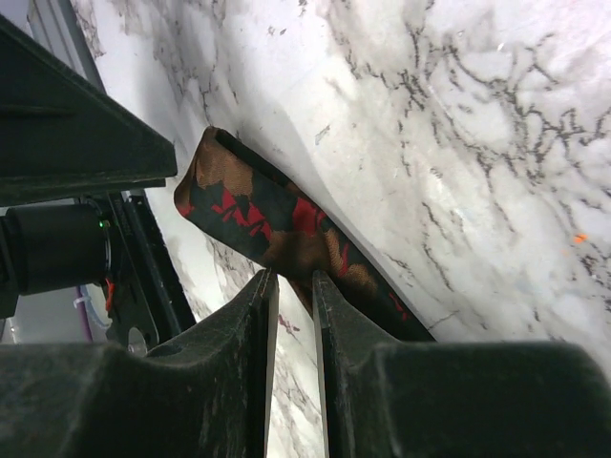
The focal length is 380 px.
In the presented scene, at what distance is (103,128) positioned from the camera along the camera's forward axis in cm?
12.7

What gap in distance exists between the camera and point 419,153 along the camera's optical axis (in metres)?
0.122

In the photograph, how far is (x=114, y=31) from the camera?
0.267 m

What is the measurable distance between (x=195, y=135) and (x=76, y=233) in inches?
4.98

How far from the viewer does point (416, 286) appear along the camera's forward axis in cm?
12.8

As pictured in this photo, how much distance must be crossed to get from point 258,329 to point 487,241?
73 mm

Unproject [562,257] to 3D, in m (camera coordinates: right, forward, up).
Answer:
(0.068, 0.098, -0.007)

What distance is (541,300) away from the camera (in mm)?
103

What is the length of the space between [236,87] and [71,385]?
17.1 centimetres

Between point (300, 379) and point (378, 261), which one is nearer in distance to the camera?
point (378, 261)

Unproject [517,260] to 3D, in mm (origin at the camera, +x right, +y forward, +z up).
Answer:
(60, 106, -8)

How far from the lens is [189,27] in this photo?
0.666ft

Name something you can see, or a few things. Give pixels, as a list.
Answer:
- tie (258,215)

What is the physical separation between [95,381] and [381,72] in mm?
124

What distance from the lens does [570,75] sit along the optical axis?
93 mm

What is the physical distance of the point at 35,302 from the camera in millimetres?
418

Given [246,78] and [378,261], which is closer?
[378,261]

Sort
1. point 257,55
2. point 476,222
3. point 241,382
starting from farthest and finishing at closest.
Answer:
point 257,55
point 476,222
point 241,382
